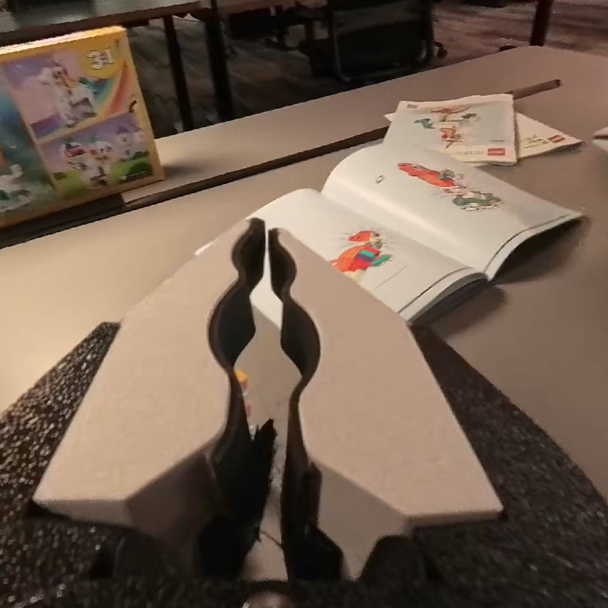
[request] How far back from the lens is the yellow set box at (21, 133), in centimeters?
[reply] 40cm
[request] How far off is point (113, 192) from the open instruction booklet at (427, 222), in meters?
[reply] 0.30m
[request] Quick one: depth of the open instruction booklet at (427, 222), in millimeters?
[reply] 370mm
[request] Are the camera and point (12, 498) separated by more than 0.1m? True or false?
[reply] False
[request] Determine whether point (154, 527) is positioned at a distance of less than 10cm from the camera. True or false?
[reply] True
